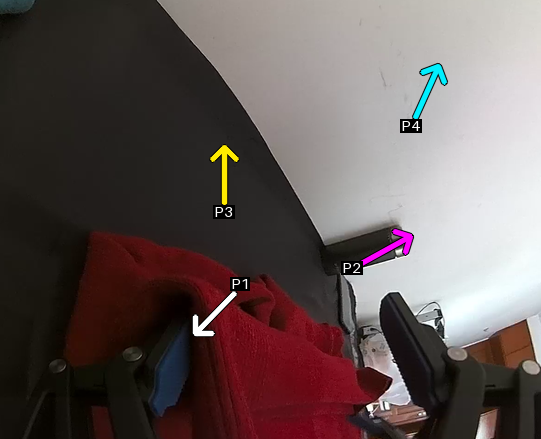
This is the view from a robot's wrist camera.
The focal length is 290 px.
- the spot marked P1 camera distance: 3.9 inches
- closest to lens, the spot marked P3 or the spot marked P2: The spot marked P3
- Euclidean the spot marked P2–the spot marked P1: 24.1 inches
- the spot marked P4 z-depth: 10.5 inches
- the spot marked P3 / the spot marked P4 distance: 11.1 inches
